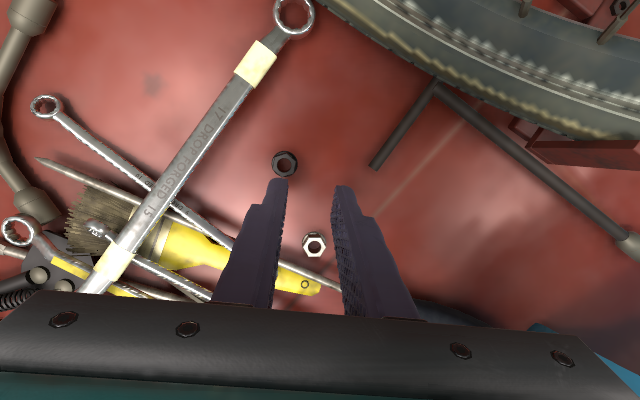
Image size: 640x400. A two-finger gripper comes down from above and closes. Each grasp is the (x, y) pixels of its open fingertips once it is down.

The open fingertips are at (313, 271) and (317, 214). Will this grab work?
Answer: Yes

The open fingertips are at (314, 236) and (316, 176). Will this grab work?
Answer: No

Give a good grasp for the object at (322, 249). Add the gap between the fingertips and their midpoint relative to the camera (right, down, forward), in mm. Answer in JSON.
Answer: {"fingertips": [[288, 246], [339, 240]], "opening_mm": 38, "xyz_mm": [-5, 32, 246]}

